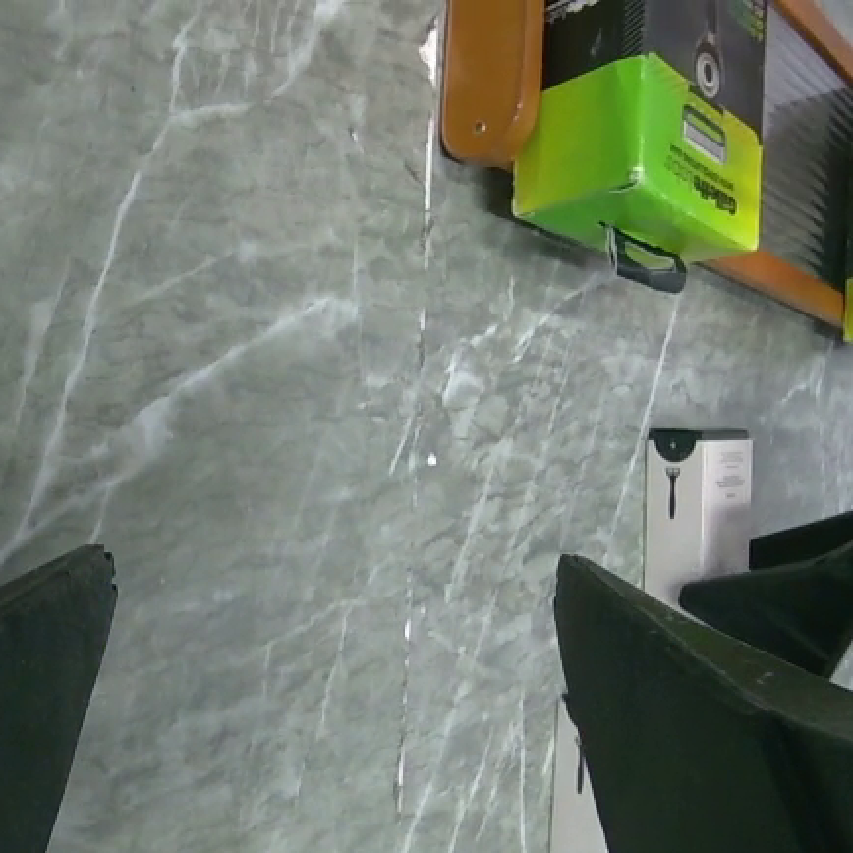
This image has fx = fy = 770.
Q1. Give me the fingertip distance to the white box @ 700,470. Answer in m. Format: JSON
A1. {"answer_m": 0.301}

Q2. Give me the fingertip distance to the green pack @ 643,148. Answer in m. Format: JSON
A2. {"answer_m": 0.199}

